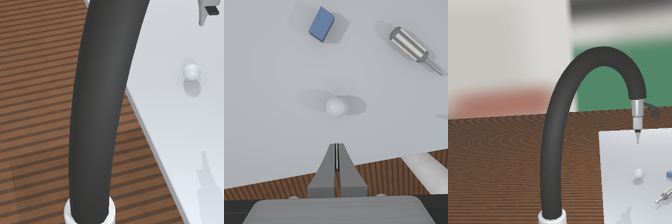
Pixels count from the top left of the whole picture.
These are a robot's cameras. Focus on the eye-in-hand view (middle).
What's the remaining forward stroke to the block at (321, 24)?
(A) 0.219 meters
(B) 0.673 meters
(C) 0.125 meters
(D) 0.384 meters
C
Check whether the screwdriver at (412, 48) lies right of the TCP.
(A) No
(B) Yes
B
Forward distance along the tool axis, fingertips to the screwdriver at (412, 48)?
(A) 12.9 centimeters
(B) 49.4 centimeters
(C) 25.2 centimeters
A
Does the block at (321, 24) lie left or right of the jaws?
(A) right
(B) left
B
